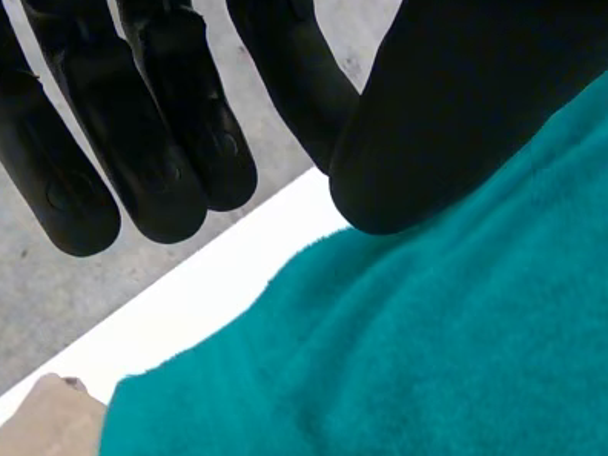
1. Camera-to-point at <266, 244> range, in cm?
57.8
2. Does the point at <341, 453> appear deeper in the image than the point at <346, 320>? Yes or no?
No.
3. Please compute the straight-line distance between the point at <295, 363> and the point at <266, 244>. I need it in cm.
28.5
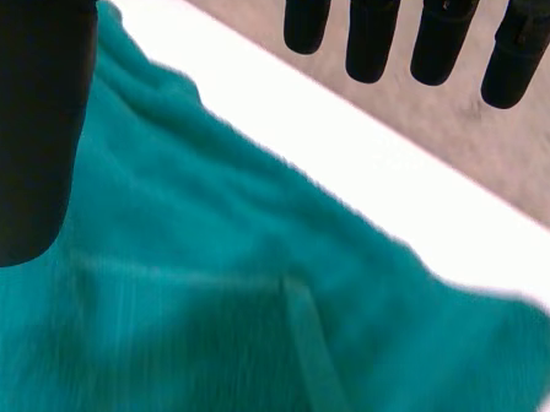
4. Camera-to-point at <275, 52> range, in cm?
67.2
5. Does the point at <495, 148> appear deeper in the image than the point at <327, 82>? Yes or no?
No.
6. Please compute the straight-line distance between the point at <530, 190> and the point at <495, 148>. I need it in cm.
6.2
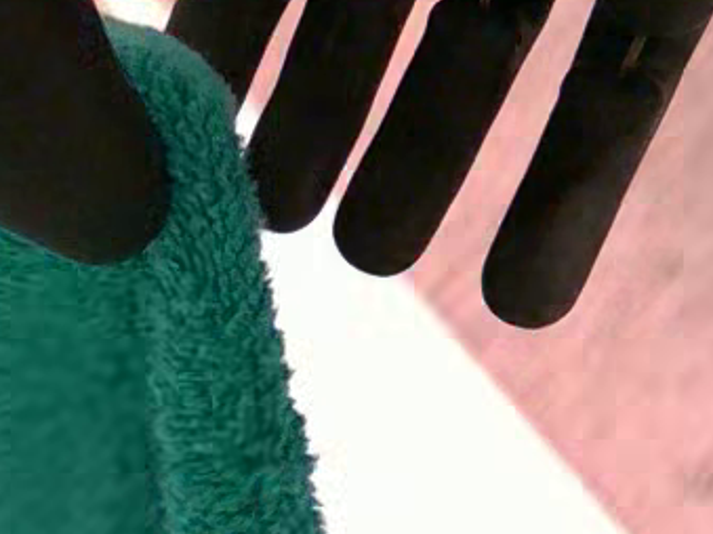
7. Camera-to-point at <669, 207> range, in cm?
55.7
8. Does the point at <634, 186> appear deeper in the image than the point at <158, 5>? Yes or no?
No.
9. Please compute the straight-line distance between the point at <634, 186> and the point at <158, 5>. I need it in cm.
47.6
